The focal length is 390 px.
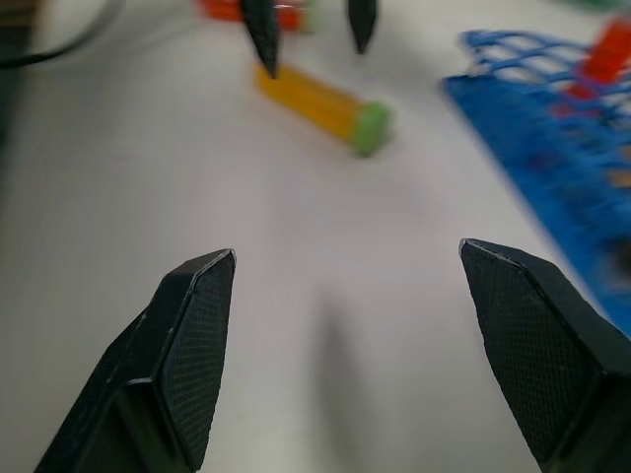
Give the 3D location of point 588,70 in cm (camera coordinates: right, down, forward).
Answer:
(19.7, -11.8, 27.3)

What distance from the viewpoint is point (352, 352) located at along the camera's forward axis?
165mm

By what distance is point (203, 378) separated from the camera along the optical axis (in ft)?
0.240

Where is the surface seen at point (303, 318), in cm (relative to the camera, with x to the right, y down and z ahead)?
(-0.3, 3.6, 17.2)

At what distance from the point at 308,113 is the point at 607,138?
187mm

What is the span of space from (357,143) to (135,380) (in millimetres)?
208

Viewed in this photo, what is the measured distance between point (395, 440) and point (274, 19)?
0.212 m

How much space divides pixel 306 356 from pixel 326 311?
23 mm

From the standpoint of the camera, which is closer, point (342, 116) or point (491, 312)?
point (491, 312)

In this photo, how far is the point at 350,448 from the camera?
14.0 centimetres

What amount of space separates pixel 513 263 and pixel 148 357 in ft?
0.224

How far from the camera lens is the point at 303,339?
0.166m

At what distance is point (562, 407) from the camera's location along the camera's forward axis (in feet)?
0.204

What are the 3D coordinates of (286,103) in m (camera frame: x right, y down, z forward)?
(-0.016, -0.091, 0.266)

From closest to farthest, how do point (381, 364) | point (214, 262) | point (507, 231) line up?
point (214, 262), point (381, 364), point (507, 231)

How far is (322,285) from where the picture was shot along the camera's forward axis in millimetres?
184

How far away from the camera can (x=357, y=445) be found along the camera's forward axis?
141 mm

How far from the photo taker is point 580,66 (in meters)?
0.276

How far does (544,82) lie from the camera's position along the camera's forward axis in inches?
10.95

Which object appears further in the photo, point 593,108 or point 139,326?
point 593,108

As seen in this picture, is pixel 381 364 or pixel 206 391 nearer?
pixel 206 391

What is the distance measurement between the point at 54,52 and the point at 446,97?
0.985 ft

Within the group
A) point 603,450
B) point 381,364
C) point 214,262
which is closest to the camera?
point 603,450
